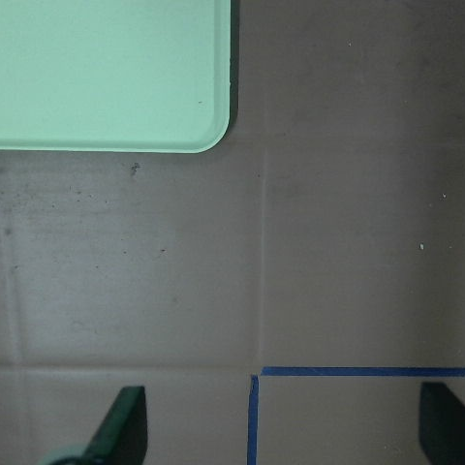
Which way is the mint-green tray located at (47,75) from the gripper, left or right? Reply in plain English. With the gripper as reference, the mint-green tray sits to the left.
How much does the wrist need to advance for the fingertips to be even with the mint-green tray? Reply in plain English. Projected onto the approach axis, the distance from the fingertips to the mint-green tray comes to 25.2 centimetres.
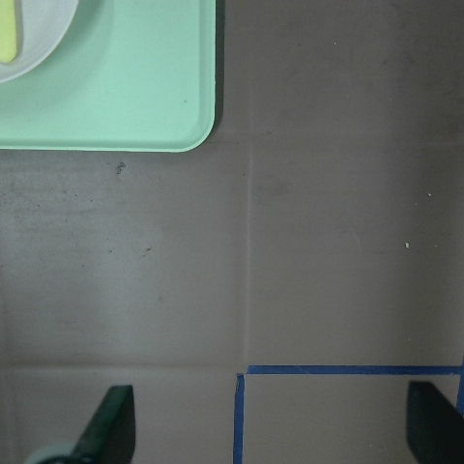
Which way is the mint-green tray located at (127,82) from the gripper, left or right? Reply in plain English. With the gripper as reference, the mint-green tray sits to the left.
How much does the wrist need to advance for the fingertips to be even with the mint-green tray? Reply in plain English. Projected onto the approach axis, the distance from the fingertips to the mint-green tray comes to 25.5 centimetres.
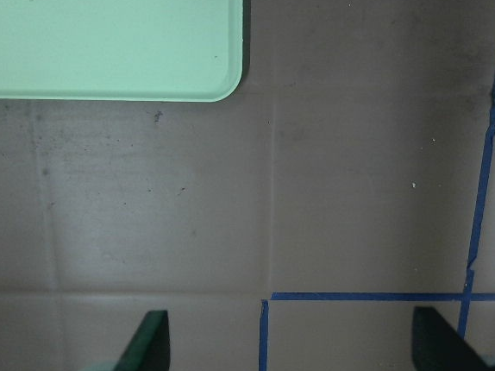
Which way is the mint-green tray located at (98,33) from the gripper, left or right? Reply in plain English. With the gripper as reference, the mint-green tray sits to the left.
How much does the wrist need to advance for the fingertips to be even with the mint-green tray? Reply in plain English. Projected onto the approach axis, the distance from the fingertips to the mint-green tray comes to 25.2 centimetres.
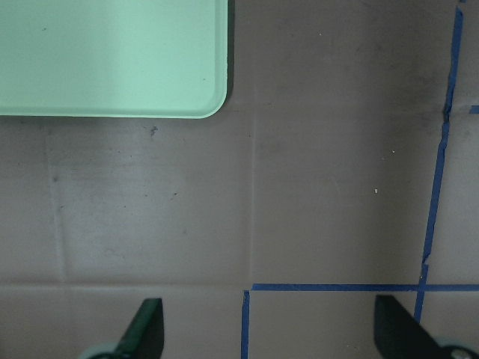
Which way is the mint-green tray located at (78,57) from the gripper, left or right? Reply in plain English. With the gripper as reference, the mint-green tray sits to the left.
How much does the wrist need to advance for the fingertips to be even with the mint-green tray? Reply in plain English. Projected onto the approach axis, the distance from the fingertips to the mint-green tray comes to 25.1 centimetres.
